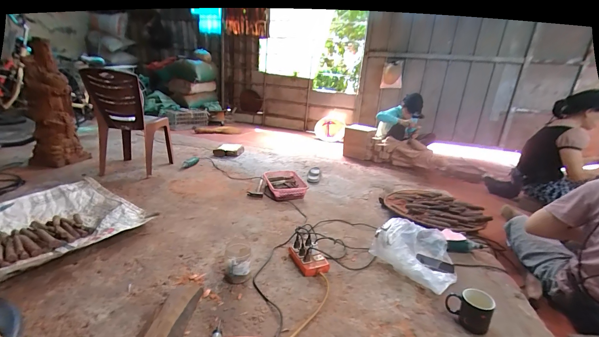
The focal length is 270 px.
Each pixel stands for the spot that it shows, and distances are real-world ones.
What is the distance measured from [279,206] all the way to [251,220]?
0.624 ft

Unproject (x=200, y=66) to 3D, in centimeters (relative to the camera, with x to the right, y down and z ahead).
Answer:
(-80.7, -83.6, 218.6)

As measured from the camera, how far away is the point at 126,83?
127.7 cm

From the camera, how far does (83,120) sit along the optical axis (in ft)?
6.913

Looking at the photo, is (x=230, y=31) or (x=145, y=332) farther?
(x=230, y=31)

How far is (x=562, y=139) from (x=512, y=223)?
25.16 inches

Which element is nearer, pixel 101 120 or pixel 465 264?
pixel 465 264

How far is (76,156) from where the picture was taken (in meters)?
1.562

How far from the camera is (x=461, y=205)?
4.588ft

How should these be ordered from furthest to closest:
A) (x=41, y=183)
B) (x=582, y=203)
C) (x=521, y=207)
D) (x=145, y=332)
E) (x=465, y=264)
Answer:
(x=521, y=207) → (x=41, y=183) → (x=465, y=264) → (x=582, y=203) → (x=145, y=332)

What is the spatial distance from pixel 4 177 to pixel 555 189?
2880mm

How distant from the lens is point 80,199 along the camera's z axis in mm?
1158

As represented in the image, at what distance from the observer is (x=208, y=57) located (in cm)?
218.4

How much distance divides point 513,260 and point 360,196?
0.776 meters

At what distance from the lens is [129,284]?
2.719ft

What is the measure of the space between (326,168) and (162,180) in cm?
115.1

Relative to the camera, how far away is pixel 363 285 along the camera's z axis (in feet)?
3.080

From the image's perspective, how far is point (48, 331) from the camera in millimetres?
683

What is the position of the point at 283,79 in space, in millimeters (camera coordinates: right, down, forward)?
(-144, -816, 2466)

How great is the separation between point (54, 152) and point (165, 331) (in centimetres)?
138.0

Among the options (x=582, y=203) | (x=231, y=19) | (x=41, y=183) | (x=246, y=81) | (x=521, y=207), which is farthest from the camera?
(x=246, y=81)

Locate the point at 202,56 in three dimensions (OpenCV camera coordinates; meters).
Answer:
(-0.775, -0.896, 2.142)

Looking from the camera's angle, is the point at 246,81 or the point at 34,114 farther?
the point at 246,81
